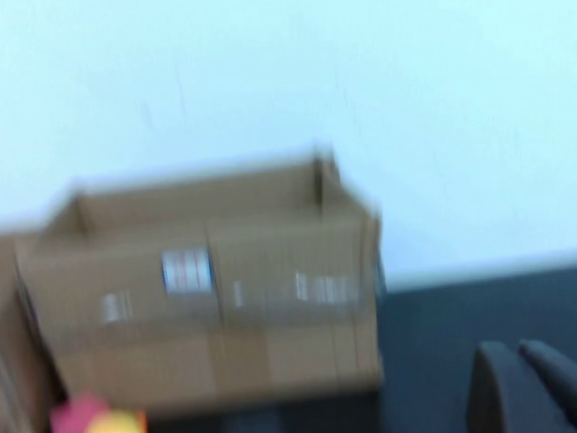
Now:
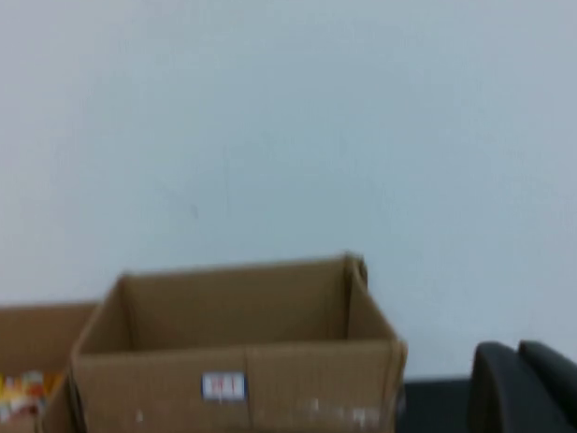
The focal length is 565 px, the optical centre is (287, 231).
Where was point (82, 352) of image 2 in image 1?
[31, 256]
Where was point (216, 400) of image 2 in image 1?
[181, 292]
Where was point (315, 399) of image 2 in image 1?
[288, 282]
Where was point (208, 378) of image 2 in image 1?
[169, 267]
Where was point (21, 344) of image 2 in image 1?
out of view
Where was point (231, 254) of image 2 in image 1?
[192, 161]
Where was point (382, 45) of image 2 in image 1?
out of view
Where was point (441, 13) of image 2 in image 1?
out of view
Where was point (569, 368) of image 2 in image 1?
on the gripper
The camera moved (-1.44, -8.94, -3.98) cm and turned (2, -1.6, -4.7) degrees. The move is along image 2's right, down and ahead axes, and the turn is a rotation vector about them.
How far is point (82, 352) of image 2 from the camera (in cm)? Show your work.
Same point in image 1: (31, 256)
Lens distortion: small
Corrected for the turn = (31, 256) rotated by (-2, 1.6, 4.7) degrees = (47, 255)
Disparity in y = 255 - 352 = -97 px
Pixels from centre = 255 - 231 = 24 px
Depth = (focal length × move down - pixels from centre × move ahead) / disparity = (565 × (-8.94) - 24 × (-3.98)) / (-97) = (-5051.1 - (-95.52)) / (-97) = -4955.58 / (-97) = 51.1 cm
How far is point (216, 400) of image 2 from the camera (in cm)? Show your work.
Same point in image 1: (181, 292)
Lens distortion: small
Corrected for the turn = (181, 292) rotated by (-2, 1.6, 4.7) degrees = (191, 303)
Disparity in y = 303 - 400 = -97 px
Pixels from centre = 303 - 231 = 72 px
Depth = (focal length × move down - pixels from centre × move ahead) / disparity = (565 × (-8.94) - 72 × (-3.98)) / (-97) = (-5051.1 - (-286.56)) / (-97) = -4764.54 / (-97) = 49.1 cm
